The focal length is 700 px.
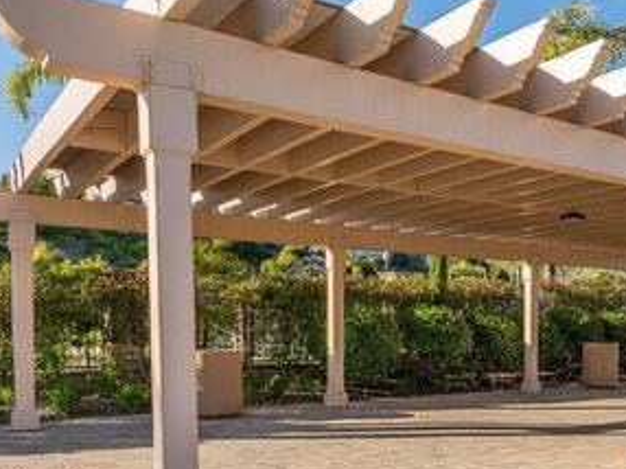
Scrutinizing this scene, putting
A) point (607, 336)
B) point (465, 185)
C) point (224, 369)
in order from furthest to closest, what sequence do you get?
point (607, 336)
point (224, 369)
point (465, 185)

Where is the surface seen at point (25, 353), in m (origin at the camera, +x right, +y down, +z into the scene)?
(-3.22, 1.43, 8.87)

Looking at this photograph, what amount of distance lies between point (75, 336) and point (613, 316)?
10.7 metres

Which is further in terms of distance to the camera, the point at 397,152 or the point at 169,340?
the point at 397,152

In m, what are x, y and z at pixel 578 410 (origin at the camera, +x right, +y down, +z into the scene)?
(3.90, 2.57, 9.64)

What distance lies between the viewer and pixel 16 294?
882 cm

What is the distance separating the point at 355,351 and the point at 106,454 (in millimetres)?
5440

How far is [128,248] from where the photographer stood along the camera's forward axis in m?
27.3

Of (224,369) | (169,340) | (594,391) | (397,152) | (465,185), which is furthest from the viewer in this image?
(594,391)

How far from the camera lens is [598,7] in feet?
45.9

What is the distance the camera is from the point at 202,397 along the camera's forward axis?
9838 millimetres

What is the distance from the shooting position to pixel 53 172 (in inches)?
355

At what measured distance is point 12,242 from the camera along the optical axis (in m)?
8.78

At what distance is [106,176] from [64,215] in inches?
46.7

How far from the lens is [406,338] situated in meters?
12.6

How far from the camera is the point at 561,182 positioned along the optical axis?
7.00 meters

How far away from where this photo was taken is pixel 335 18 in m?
4.64

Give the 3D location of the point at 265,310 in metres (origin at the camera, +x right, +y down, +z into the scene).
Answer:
(-0.72, 1.26, 11.85)

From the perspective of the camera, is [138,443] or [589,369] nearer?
[138,443]

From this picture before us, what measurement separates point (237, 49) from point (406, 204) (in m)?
4.62

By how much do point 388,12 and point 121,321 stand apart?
7853 millimetres

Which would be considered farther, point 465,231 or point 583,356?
point 583,356

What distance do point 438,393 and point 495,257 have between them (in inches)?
108
